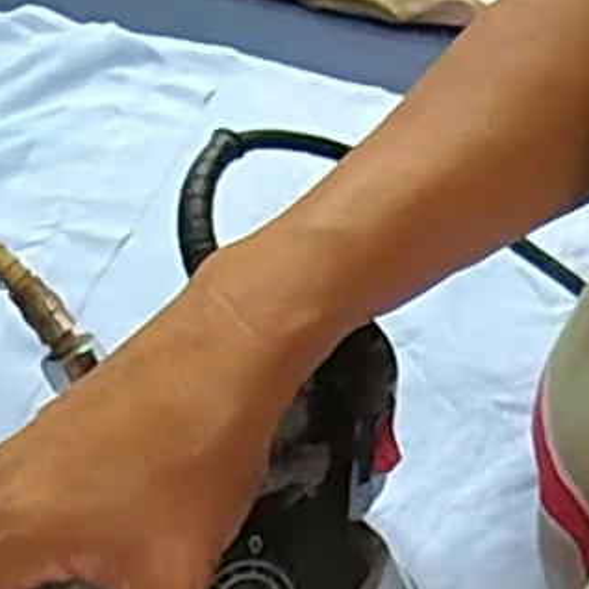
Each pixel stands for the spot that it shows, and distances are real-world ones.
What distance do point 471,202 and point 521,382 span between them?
205 mm

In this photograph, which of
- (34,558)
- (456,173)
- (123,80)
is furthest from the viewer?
(123,80)

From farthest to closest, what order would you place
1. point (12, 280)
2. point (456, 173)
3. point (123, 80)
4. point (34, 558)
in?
1. point (123, 80)
2. point (12, 280)
3. point (456, 173)
4. point (34, 558)

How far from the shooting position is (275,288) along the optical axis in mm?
324

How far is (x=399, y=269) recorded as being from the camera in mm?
347

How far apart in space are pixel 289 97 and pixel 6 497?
1.398 feet

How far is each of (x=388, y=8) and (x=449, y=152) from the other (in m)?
0.423

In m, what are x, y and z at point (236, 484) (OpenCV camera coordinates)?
(-0.015, 0.050, 0.317)

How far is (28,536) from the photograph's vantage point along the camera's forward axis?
0.313 metres

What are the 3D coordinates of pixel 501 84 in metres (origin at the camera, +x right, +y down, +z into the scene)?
(0.063, -0.064, 0.353)

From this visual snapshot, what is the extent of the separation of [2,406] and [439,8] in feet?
1.260

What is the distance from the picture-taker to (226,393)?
1.033ft

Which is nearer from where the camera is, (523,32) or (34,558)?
(34,558)

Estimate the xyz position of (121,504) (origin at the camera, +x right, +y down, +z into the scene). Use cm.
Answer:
(-4.5, 5.4, 31.2)

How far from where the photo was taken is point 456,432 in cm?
51.6

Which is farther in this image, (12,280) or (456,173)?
(12,280)

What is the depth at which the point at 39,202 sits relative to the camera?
0.629 metres

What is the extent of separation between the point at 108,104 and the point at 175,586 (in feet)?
1.399

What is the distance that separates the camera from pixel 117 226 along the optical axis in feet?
2.019

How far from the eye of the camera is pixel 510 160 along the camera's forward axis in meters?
0.352

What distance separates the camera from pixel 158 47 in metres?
0.731

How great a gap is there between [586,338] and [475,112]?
79mm

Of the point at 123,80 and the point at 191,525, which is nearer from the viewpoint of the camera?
the point at 191,525
